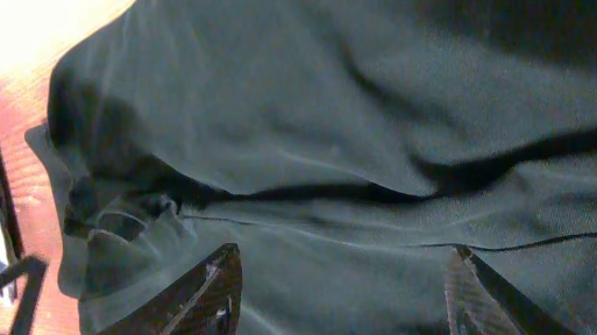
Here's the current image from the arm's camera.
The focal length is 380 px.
How far off is the black fabric at 385,95 from the hand's fingertips, in cm?
=> 11.0 cm
